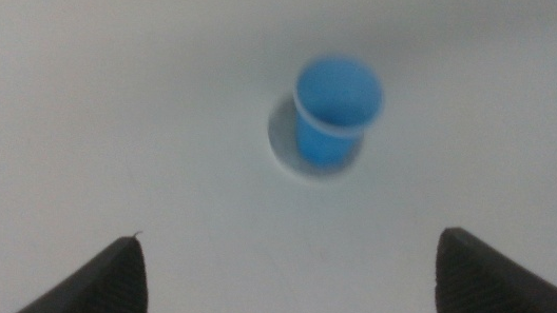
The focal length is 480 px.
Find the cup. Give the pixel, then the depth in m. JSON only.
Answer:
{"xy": [337, 109], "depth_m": 0.403}

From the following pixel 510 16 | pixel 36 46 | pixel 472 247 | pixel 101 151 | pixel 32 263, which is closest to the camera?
pixel 472 247

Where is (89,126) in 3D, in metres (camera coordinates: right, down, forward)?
(-0.169, -0.027, 0.427)

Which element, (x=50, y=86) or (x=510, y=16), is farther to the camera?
(x=510, y=16)

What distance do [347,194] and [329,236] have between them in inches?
1.71

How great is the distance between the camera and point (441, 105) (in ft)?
1.603

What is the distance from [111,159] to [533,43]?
473 mm

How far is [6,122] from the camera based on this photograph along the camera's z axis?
1.379 ft

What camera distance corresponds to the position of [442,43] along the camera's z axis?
1.747 ft

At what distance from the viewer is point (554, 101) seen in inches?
19.91

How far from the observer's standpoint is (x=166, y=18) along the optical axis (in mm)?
496

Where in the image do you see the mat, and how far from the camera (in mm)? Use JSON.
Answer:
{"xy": [283, 137], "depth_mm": 444}

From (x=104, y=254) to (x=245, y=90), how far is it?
37.1 centimetres

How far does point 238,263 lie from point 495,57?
36.4cm

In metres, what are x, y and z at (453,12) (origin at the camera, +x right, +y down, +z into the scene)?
(0.204, -0.169, 0.559)

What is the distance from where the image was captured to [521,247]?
0.419m

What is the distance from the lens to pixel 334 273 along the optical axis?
39.3cm

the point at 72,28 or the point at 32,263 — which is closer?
the point at 32,263

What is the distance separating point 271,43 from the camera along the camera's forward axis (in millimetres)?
499
